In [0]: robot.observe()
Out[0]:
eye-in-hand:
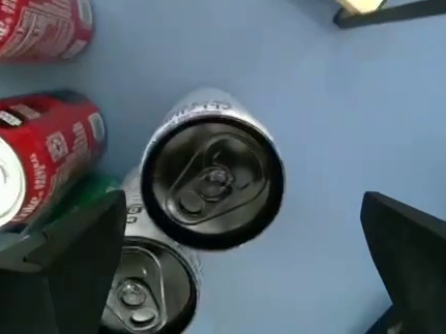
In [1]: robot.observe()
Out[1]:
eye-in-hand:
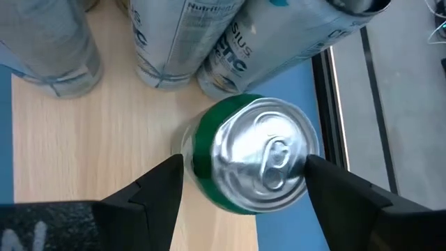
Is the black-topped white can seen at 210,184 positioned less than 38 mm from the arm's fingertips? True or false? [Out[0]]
True

